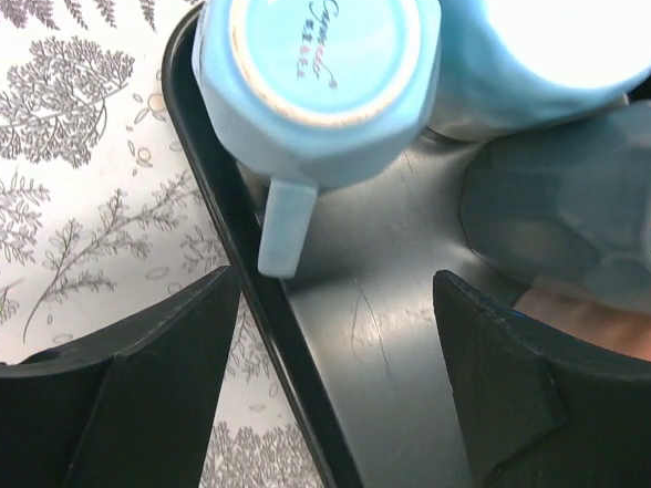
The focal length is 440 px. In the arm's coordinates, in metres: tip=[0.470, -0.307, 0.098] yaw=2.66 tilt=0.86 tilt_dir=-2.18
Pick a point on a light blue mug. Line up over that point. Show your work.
Light blue mug: at (314, 56)
Where the gripper would land: (315, 258)
Offset right in the image ≈ -0.012 m
Offset up in the image ≈ 0.059 m
Image right, in the arm's axes = (cos(yaw), sin(yaw)) = (cos(2.66), sin(2.66)) = (-0.886, 0.463)
Image up, in the arm's axes = (-sin(yaw), cos(yaw)) = (-0.463, -0.886)
Move = offset right × image right + offset up × image up = -0.012 × (-0.886, 0.463) + 0.059 × (-0.463, -0.886) = (-0.017, -0.058) m
New position = tip + move = (0.470, -0.307) + (-0.017, -0.058) = (0.453, -0.365) m
Distance to move = √((-0.017)² + (-0.058)²) = 0.060 m
Lined up already (within 0.02 m)? 0.060 ≥ 0.02, so no
